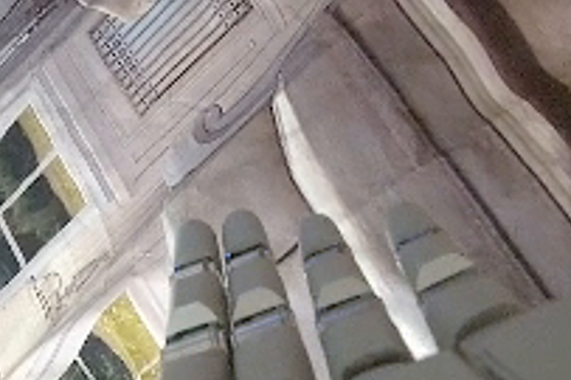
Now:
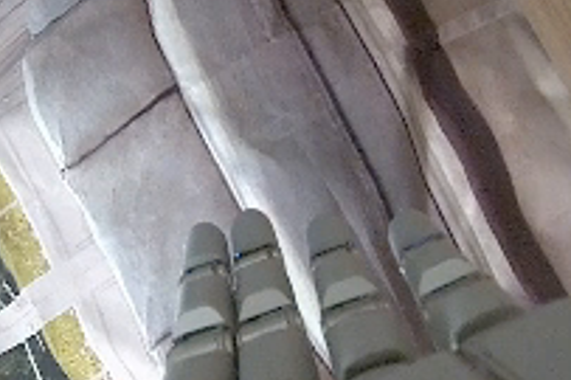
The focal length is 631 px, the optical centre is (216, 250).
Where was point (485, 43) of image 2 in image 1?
out of view
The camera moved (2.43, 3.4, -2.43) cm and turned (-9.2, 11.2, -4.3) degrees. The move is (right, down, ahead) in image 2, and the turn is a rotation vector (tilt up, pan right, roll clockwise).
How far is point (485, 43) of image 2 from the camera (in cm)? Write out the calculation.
Match in image 1: out of view, so can't triangulate
Depth by eye: about 58.3 cm
